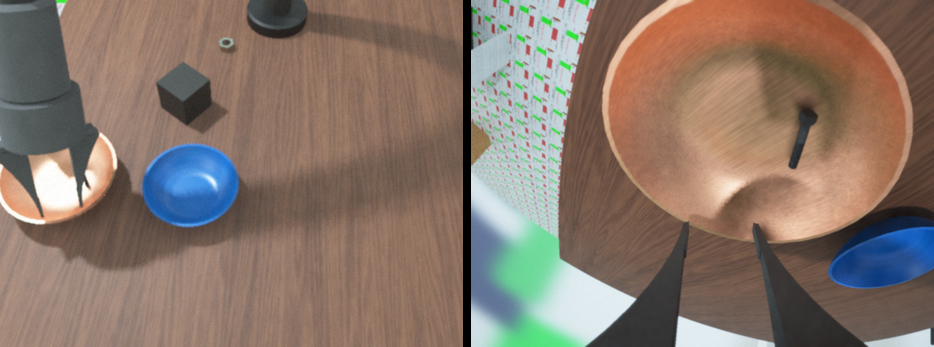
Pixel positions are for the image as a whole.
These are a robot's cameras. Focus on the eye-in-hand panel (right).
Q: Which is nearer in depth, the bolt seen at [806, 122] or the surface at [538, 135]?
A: The bolt seen at [806, 122].
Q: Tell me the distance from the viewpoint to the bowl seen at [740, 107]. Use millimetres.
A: 110 mm.
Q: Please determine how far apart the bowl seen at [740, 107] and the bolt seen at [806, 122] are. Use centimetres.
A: 3.1 cm.
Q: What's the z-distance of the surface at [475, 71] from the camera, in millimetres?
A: 852 mm.
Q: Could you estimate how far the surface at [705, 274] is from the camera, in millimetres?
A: 297 mm.
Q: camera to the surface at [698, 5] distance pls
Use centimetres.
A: 6.0 cm.
